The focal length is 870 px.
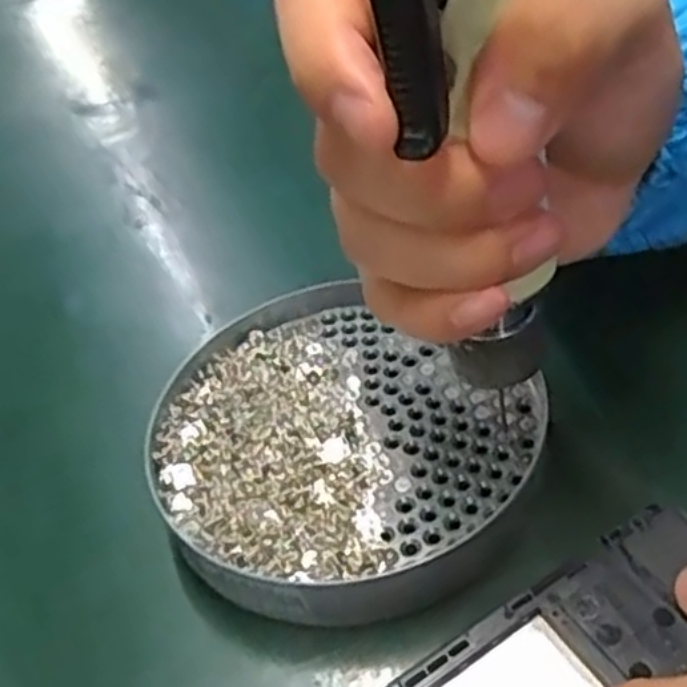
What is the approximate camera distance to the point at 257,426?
26.2cm

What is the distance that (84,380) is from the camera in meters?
0.310

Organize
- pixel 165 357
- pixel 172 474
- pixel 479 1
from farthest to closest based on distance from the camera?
pixel 165 357
pixel 172 474
pixel 479 1

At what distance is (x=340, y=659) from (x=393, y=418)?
0.232 feet

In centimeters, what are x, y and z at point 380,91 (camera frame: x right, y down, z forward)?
(0.7, -4.5, 15.3)

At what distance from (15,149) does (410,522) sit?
300mm

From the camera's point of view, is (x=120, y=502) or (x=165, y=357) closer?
(x=120, y=502)

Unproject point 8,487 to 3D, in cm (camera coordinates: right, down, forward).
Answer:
(-9.7, 4.3, 27.7)

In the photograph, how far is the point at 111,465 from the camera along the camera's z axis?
28.2 cm

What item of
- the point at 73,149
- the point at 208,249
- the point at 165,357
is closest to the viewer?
the point at 165,357

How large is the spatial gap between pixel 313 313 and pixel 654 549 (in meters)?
0.145

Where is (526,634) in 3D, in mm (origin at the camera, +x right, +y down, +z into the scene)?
(41, 65, 193)

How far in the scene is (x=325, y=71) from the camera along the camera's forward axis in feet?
0.517

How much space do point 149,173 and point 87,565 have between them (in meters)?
0.204

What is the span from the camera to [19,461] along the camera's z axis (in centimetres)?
28.5

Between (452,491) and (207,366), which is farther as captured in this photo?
(207,366)

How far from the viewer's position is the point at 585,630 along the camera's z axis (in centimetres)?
18.7

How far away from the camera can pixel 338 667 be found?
22.1 centimetres

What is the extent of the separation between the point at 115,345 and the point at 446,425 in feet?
0.424

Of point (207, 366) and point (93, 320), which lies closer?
point (207, 366)

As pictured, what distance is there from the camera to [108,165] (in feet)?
1.360

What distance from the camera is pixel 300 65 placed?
16.1cm

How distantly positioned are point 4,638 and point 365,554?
9.5cm
